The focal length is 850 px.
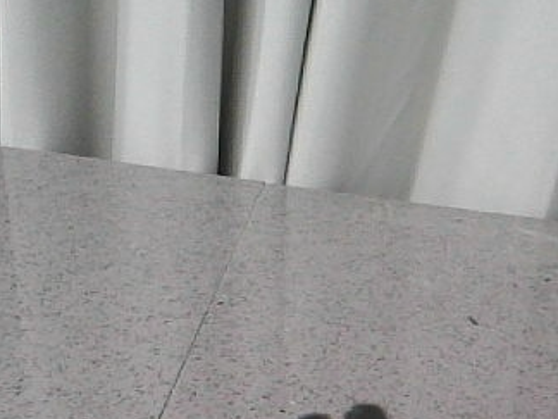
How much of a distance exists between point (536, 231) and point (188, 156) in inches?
11.78

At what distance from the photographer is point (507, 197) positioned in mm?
725

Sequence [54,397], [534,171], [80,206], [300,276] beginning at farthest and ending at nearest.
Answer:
[534,171] > [80,206] > [300,276] > [54,397]

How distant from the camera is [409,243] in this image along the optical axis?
0.643m

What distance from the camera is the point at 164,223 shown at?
2.098ft

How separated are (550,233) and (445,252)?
11.1 centimetres

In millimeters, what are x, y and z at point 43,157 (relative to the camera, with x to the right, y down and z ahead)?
(-198, -43, 739)

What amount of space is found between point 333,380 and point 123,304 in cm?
14.3

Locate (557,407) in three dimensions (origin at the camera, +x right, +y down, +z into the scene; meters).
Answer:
(0.156, 0.111, 0.463)

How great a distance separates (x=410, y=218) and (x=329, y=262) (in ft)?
0.388

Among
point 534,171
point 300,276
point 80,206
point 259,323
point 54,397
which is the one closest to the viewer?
point 54,397

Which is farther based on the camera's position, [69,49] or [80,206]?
[69,49]

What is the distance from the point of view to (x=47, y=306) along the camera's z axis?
20.41 inches

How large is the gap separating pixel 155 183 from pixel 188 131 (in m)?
0.053

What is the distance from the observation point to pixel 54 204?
655 millimetres

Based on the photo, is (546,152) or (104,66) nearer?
(546,152)

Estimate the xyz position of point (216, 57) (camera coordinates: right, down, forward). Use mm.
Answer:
(-51, -124, 705)

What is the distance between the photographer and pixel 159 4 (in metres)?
0.688

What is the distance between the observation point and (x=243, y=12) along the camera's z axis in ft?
2.299

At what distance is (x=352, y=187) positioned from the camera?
0.745m

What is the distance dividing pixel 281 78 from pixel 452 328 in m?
0.265

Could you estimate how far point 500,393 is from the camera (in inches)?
18.50
